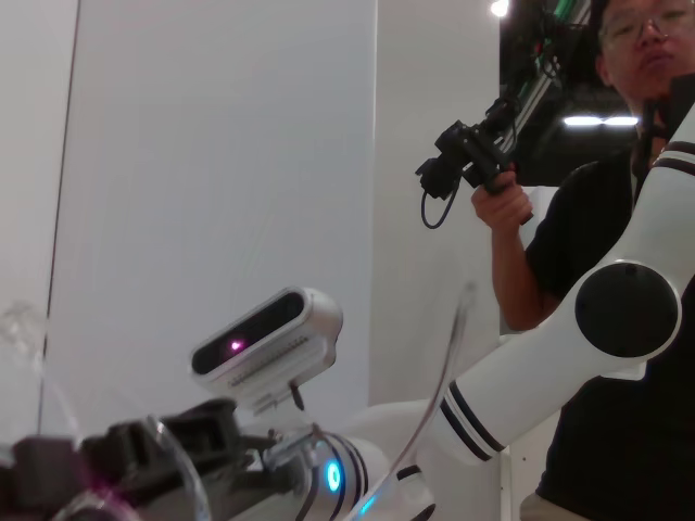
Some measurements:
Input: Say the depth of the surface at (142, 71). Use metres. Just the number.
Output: 0.85
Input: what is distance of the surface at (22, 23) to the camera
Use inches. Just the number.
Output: 29
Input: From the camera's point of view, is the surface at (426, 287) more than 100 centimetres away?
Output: Yes
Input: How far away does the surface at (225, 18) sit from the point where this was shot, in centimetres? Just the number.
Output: 85
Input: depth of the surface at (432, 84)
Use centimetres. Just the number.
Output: 191
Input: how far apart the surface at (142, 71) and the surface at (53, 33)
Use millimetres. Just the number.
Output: 109
